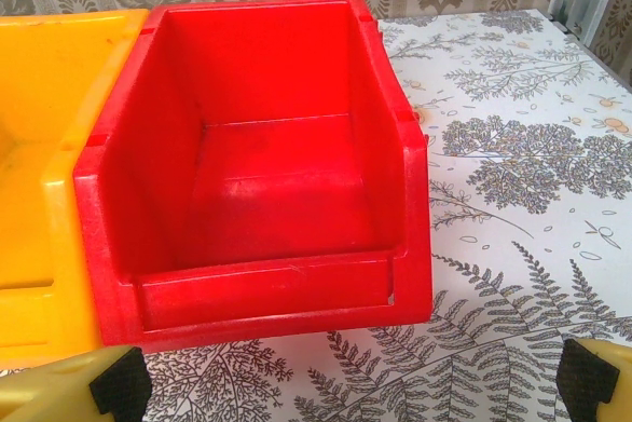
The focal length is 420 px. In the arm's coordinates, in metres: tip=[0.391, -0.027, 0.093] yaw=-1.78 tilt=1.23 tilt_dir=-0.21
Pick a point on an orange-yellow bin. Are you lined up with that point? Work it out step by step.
Orange-yellow bin: at (33, 214)
Going straight down, the gripper lands: below the image
Error right in the image ≈ -0.175 m
Error up in the image ≈ 0.120 m
Image right, in the arm's axes = (cos(yaw), sin(yaw)) = (cos(-1.78), sin(-1.78)) = (-0.208, -0.978)
Image up, in the arm's axes = (-sin(yaw), cos(yaw)) = (0.978, -0.208)
Move = error right × image right + error up × image up = -0.175 × (-0.208, -0.978) + 0.120 × (0.978, -0.208) = (0.154, 0.146) m
New position = tip + move = (0.391, -0.027) + (0.154, 0.146) = (0.545, 0.119) m
Distance to move = √(0.154² + 0.146²) = 0.212 m
Lined up (within 0.02 m)? 0.212 ≥ 0.02, so no
